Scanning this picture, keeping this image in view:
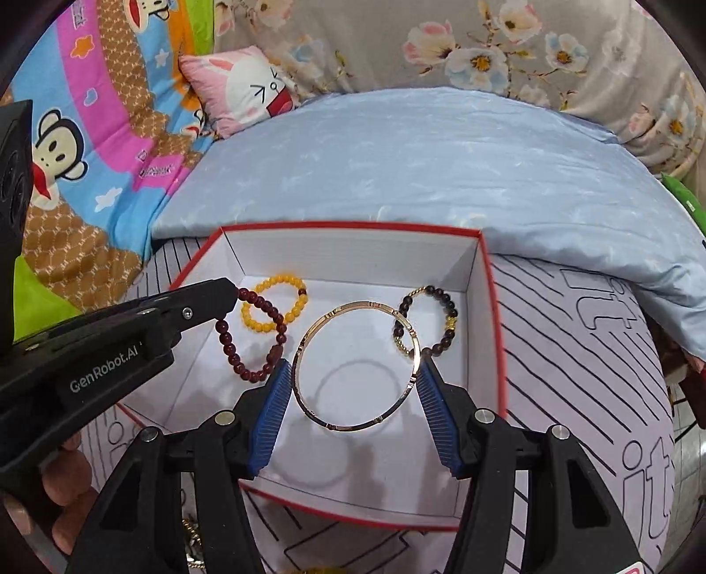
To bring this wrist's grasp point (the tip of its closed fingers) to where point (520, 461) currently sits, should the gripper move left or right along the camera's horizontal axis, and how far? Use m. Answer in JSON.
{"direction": "right", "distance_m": 0.048}

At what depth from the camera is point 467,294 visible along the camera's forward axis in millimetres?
210

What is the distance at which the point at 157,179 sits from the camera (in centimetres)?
39.1

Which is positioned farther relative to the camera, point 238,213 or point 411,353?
point 238,213

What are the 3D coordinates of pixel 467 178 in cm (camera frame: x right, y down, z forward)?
(14.1, -14.8, 29.8)

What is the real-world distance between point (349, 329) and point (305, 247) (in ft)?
0.258

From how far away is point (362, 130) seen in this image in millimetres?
477

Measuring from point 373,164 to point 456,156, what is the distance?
13.1 centimetres

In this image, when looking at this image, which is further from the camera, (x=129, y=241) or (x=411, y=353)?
(x=129, y=241)

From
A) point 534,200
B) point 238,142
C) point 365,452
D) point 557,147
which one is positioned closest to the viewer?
point 365,452

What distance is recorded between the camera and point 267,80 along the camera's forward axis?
659mm

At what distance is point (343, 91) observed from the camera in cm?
79.0

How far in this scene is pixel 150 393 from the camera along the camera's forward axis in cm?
16.0

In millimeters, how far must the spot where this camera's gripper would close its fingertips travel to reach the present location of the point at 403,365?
68

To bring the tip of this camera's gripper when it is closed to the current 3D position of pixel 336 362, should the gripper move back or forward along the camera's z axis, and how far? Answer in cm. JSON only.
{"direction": "forward", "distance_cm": 6.7}

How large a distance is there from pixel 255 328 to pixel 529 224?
27.6 centimetres

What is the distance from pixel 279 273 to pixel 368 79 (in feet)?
2.907

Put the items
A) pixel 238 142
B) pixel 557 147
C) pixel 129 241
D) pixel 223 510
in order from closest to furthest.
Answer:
pixel 223 510, pixel 129 241, pixel 557 147, pixel 238 142

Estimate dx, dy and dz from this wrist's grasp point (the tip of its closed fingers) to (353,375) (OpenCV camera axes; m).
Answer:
(-0.002, 0.018, 0.058)

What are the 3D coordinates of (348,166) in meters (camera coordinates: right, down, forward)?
(-0.008, -0.180, 0.348)

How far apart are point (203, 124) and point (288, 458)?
83.0cm

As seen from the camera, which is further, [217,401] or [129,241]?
[129,241]

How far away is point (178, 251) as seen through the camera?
33.3cm

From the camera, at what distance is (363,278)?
23.8cm

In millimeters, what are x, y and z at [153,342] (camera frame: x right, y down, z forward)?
(-62, 14, 67)

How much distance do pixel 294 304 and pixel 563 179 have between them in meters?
0.427

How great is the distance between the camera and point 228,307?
131 millimetres
